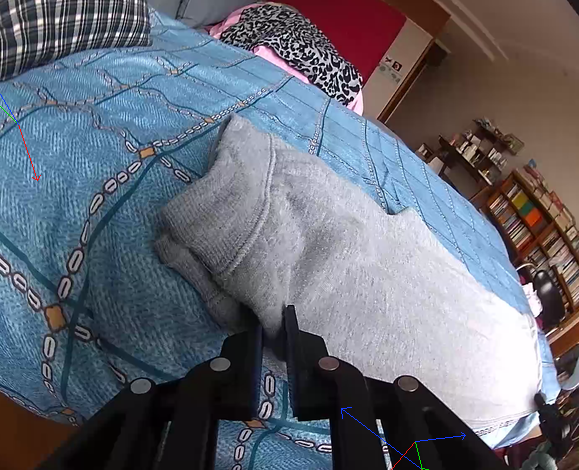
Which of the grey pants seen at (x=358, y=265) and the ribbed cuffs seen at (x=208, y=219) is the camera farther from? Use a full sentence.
Of the grey pants seen at (x=358, y=265) and the ribbed cuffs seen at (x=208, y=219), the one with the larger depth is the grey pants.
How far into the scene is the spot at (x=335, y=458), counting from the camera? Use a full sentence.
The spot at (x=335, y=458) sits 44mm from the camera.
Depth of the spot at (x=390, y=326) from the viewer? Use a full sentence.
The range from the camera to the spot at (x=390, y=326) is 164mm.
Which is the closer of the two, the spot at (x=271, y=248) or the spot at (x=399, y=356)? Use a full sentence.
Of the spot at (x=271, y=248) and the spot at (x=399, y=356), the camera is closer to the spot at (x=271, y=248).
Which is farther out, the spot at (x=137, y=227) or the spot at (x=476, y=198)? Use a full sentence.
When the spot at (x=137, y=227) and the spot at (x=476, y=198) are compared by camera distance, the farther is the spot at (x=476, y=198).
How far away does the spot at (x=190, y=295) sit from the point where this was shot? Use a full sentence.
The range from the camera to the spot at (x=190, y=295) is 114mm.
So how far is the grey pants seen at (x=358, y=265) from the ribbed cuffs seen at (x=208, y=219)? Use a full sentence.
The estimated distance from the ribbed cuffs seen at (x=208, y=219) to the grey pants seen at (x=358, y=265) is 107mm.
